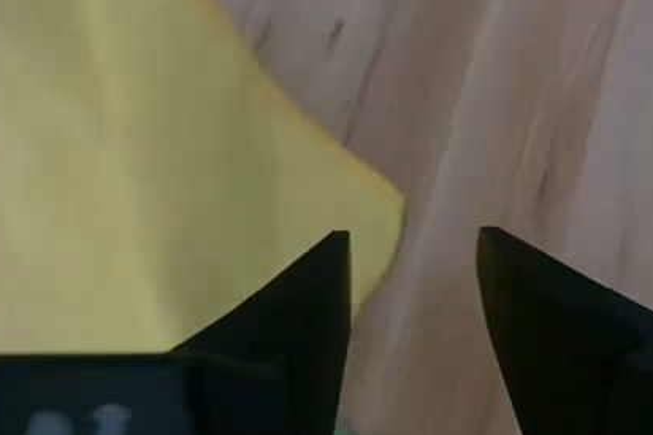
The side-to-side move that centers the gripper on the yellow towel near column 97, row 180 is 0.11 m to the left.
